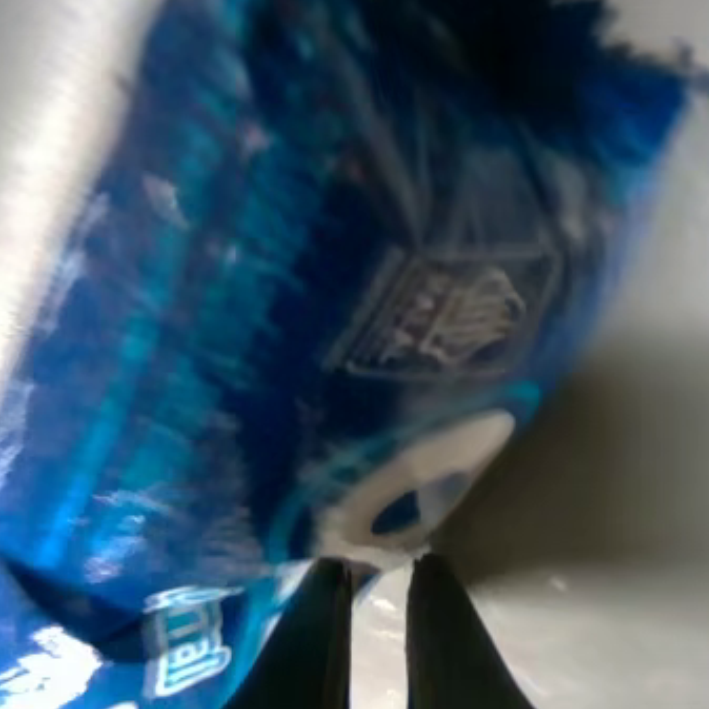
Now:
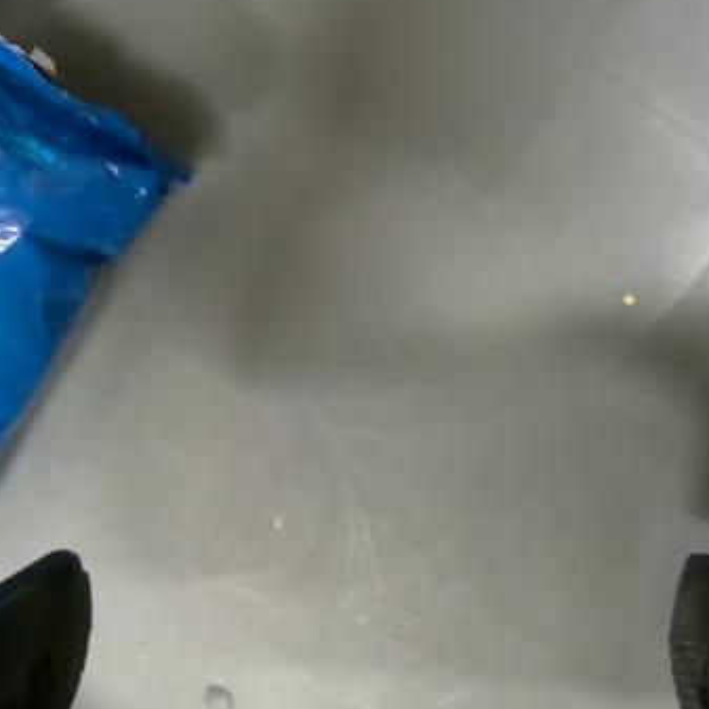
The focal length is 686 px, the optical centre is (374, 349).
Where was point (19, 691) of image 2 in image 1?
on the gripper
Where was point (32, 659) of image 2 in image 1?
on the gripper
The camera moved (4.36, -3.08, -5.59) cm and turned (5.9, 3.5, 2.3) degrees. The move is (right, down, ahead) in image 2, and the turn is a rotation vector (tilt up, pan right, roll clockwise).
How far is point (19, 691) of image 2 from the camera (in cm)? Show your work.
Match in image 1: it moves with the camera, so can't triangulate
Depth ≈ 7.9 cm
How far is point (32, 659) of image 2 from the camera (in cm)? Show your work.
Match in image 1: it moves with the camera, so can't triangulate
Depth ≈ 8.1 cm
